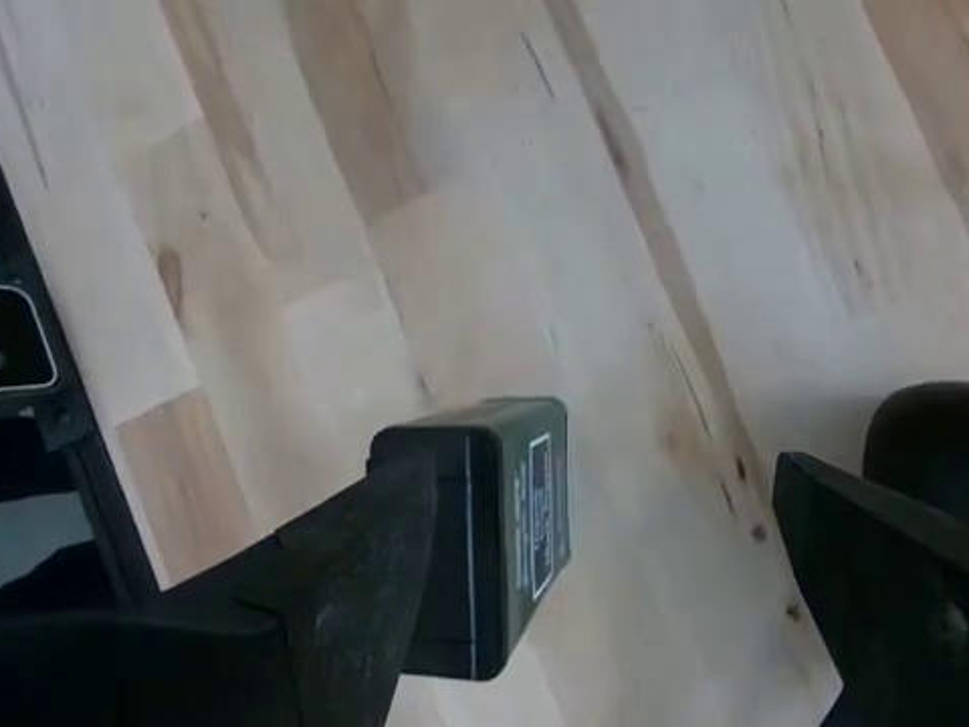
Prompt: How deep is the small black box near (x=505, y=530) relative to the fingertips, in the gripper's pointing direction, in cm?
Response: Roughly 3.3cm.

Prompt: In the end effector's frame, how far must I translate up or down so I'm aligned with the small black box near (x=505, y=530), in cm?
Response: It's 3.3cm down in the gripper's frame.

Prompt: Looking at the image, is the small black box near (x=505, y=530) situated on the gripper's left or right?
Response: Left, I think.

